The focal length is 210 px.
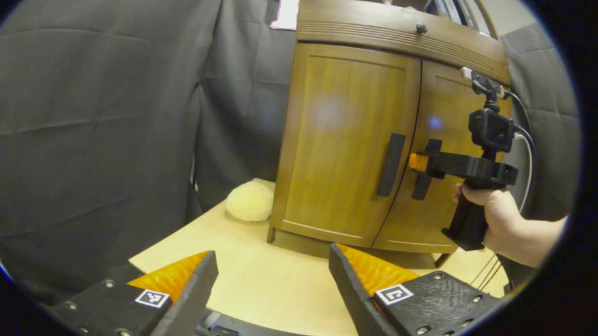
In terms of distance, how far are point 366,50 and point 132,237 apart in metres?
1.154

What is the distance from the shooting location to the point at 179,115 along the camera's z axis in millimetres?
799

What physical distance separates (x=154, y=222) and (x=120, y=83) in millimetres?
724

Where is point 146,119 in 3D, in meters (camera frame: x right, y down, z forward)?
(-0.599, -0.209, 0.643)

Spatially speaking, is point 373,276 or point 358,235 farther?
point 358,235

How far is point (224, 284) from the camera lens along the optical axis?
1.441 ft

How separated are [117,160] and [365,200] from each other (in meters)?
0.842

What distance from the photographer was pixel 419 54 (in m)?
0.330

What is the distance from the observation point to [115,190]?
57.6 centimetres

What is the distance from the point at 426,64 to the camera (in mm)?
335

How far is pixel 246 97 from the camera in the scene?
0.881m

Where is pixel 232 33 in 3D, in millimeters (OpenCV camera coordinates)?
(-307, -746, 783)

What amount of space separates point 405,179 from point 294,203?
27.4 cm

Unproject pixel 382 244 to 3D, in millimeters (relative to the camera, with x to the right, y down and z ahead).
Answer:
(229, 234, 495)

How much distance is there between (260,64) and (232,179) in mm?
662

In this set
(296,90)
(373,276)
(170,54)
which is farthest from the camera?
(170,54)

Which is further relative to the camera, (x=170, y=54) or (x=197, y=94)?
(x=197, y=94)

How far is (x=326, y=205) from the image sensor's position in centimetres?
49.8

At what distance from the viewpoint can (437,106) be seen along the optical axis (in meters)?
0.359

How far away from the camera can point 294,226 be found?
538 millimetres

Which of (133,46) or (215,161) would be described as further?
(215,161)

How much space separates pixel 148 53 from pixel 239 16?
518mm

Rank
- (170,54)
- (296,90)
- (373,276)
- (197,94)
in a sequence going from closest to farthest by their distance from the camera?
(373,276) → (296,90) → (170,54) → (197,94)
